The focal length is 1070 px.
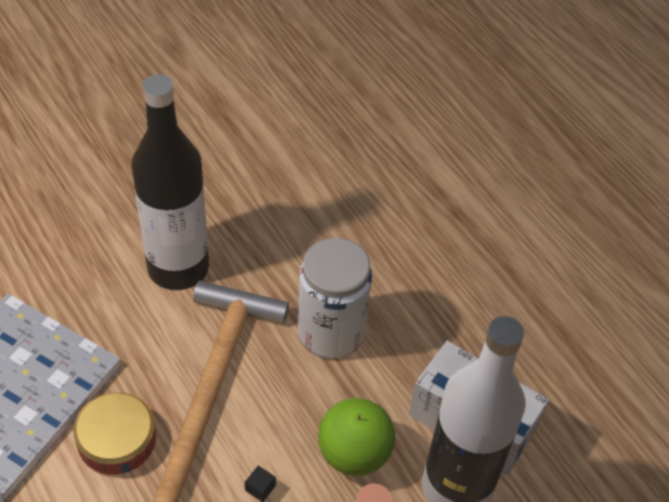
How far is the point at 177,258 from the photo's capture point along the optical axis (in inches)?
48.56

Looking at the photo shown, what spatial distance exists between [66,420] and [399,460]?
1.192 ft

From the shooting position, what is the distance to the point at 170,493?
1.097m

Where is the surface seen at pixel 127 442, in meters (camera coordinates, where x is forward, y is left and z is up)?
(1.119, 0.217, -0.201)

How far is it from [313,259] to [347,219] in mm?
222

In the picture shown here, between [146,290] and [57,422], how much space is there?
0.204 meters

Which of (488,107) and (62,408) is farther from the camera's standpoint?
(488,107)

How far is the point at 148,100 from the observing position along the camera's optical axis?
106.8cm

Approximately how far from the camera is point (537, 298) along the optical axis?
1.301 m

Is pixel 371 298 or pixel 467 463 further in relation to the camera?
pixel 371 298

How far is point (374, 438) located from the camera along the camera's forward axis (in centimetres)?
109.8

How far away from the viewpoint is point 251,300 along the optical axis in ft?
4.092

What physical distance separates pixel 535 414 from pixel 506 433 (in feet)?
0.486

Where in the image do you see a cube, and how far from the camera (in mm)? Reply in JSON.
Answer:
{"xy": [260, 483], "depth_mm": 1110}

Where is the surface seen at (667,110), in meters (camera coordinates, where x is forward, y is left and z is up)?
(1.512, -0.469, 0.199)

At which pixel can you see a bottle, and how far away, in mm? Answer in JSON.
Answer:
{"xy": [477, 421], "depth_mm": 969}

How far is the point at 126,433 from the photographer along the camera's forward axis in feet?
3.690

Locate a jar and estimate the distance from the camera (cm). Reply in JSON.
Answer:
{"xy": [334, 298], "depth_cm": 114.0}

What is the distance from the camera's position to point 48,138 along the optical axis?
142.3cm
